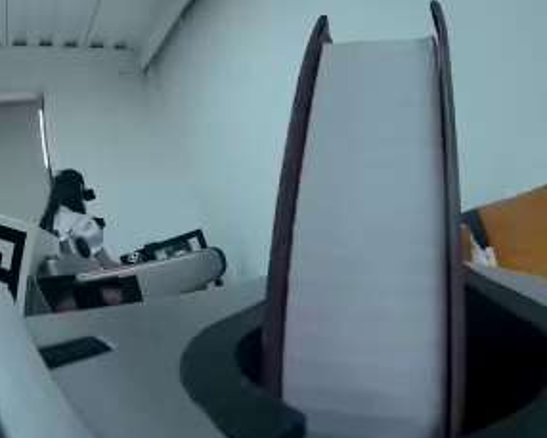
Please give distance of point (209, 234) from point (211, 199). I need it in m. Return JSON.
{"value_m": 0.36}
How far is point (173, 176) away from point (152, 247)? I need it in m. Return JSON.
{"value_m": 0.95}
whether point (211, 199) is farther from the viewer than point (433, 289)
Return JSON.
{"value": true}
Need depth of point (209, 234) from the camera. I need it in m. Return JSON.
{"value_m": 2.76}
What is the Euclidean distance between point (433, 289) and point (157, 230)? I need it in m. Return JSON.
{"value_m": 2.77}
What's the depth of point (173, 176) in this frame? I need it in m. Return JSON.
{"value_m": 2.79}
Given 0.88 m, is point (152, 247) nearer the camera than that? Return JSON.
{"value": false}
